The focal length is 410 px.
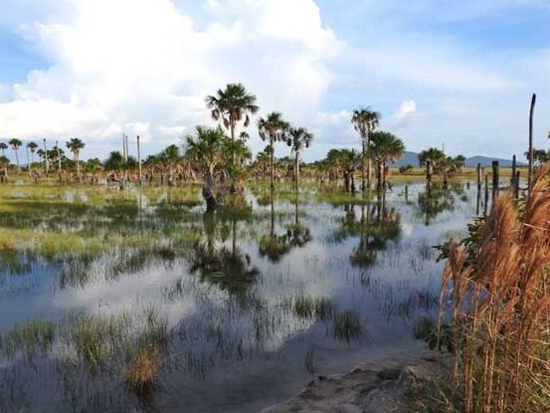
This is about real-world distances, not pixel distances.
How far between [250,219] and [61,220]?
39.7 feet

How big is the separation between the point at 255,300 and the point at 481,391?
8855 millimetres

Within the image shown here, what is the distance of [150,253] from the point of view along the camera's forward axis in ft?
58.9

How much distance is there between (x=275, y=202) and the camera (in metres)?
41.5

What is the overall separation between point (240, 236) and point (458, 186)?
2223 inches

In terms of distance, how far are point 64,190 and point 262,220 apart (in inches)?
1584

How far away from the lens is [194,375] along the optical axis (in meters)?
7.71

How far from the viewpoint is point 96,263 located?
16085 millimetres

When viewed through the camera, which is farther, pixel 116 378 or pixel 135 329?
pixel 135 329

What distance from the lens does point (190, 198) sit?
148 feet

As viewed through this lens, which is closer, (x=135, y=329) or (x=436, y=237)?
(x=135, y=329)

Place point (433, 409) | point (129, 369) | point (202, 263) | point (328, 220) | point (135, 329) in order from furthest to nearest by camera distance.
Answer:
point (328, 220)
point (202, 263)
point (135, 329)
point (129, 369)
point (433, 409)

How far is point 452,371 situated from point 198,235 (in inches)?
733

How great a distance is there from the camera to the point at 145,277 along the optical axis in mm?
14600

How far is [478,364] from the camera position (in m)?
4.21

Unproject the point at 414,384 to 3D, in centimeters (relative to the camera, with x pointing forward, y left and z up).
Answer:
(555, -187, -239)

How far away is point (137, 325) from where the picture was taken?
9.83 m

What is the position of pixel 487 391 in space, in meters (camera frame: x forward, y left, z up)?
(3.42, -1.76, -1.53)

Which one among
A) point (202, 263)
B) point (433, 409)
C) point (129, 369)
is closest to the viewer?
point (433, 409)

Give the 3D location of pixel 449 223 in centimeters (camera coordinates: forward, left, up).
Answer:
(2816, -1183, -115)

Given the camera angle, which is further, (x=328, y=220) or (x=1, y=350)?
(x=328, y=220)

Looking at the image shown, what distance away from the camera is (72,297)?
40.3ft

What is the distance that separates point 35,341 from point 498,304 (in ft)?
30.1
